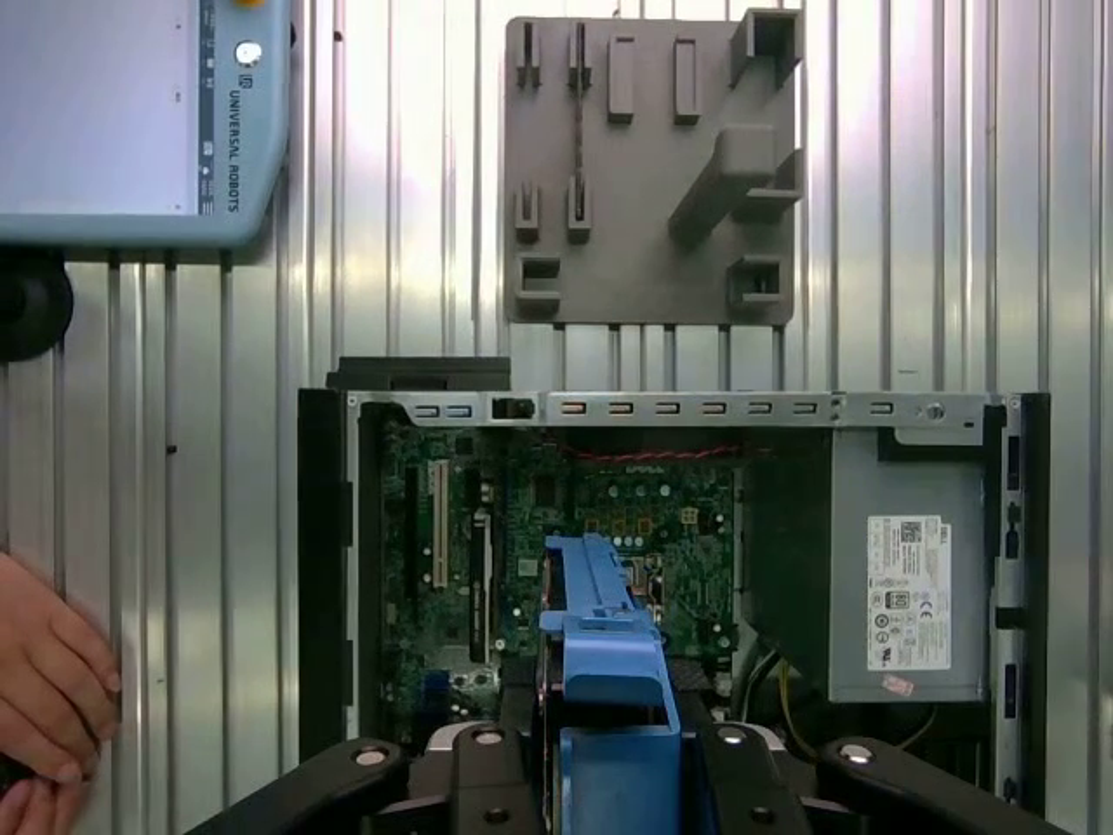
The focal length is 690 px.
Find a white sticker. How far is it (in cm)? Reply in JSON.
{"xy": [910, 547], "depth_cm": 34.5}
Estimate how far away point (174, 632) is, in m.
0.495
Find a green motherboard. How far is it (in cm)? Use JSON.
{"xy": [442, 634], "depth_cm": 48.0}
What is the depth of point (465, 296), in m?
0.496
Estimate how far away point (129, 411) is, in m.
0.495
